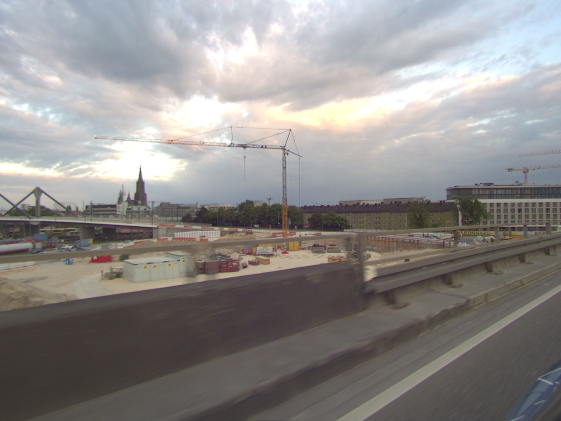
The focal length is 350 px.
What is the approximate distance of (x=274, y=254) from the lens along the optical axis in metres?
73.0

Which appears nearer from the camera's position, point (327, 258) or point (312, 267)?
point (312, 267)

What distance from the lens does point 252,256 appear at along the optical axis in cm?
7369

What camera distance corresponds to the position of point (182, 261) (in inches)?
2240

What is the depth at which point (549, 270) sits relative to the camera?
27.2 ft

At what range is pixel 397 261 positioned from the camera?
7533 centimetres

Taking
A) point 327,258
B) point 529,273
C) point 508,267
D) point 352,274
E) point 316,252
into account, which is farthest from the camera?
point 316,252

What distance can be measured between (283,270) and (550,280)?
49303 mm

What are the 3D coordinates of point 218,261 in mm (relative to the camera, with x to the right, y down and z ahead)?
(-11976, 9662, 67190)

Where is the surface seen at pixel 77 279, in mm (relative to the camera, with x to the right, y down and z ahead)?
(-34714, 11327, 58564)

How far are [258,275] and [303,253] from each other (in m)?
28.3

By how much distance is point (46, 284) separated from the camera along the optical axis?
54.4m

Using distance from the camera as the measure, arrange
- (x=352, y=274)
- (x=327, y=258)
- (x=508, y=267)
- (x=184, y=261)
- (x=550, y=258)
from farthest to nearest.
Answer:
(x=327, y=258) > (x=184, y=261) > (x=352, y=274) > (x=550, y=258) > (x=508, y=267)

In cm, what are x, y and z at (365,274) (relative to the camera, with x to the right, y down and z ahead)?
(1334, 963, 5508)

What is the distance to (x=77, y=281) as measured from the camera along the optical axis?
2185 inches

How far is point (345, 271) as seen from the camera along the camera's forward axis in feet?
178

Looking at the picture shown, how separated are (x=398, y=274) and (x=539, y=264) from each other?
159 feet

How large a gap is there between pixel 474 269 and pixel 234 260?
5962cm

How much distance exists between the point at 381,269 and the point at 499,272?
182 feet

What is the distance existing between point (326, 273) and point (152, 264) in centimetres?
2687

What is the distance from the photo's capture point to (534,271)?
762cm

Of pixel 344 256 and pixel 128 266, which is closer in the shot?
pixel 128 266

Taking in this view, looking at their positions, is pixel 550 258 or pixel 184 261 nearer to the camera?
pixel 550 258
